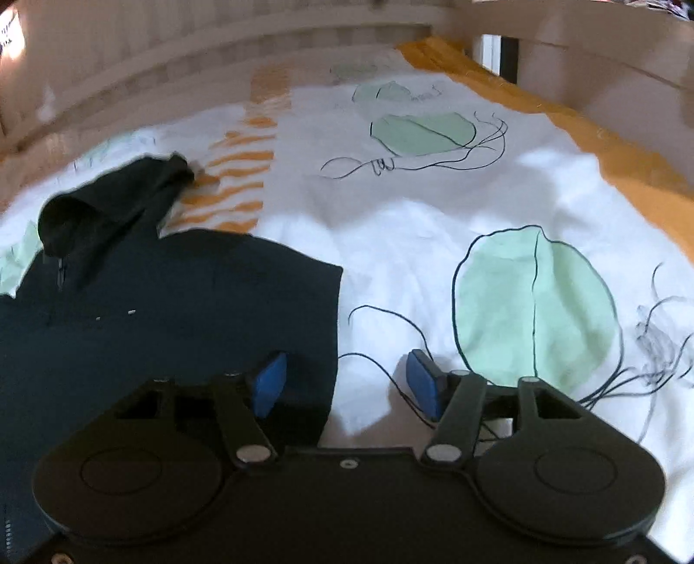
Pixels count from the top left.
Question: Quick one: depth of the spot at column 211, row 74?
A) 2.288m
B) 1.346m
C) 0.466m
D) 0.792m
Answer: D)

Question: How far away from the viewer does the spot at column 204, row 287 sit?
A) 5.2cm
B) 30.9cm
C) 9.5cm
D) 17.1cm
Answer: D)

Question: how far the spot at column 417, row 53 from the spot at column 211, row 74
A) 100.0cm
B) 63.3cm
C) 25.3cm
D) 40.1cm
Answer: B)

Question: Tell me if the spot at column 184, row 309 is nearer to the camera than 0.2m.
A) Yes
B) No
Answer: A)

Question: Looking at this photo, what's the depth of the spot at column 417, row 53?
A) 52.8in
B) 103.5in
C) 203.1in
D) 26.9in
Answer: D)

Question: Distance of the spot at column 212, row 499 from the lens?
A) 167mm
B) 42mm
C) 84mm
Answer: B)

